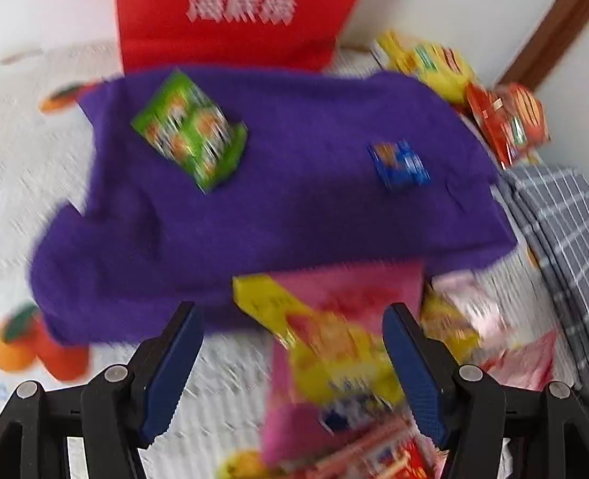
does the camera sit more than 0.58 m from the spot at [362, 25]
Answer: no
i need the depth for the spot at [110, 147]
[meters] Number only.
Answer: 0.200
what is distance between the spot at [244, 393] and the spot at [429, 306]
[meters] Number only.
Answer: 0.138
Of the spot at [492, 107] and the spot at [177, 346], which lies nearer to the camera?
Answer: spot at [177, 346]
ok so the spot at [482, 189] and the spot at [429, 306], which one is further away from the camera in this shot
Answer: spot at [482, 189]
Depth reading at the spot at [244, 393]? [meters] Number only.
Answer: 0.180
